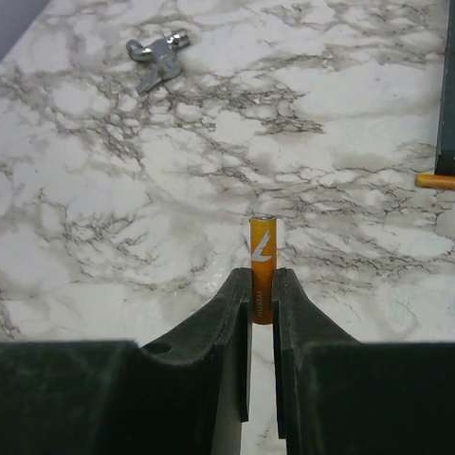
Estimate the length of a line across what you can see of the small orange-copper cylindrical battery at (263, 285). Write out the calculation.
Actual span ≈ 4.3 cm
Edges: (263, 217), (263, 324)
Apparent span = 324 - 217 = 107 px
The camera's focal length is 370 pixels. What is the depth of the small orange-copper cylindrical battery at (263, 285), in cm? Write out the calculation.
Distance from the camera = focal length · actual span / apparent span = 370 · 4.3 / 107 = 14.9 cm
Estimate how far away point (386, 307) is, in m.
0.29
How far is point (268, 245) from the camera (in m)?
0.14
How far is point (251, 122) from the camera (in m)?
0.40
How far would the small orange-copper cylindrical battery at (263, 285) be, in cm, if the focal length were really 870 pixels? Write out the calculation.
Distance from the camera = focal length · actual span / apparent span = 870 · 4.3 / 107 = 35.0 cm
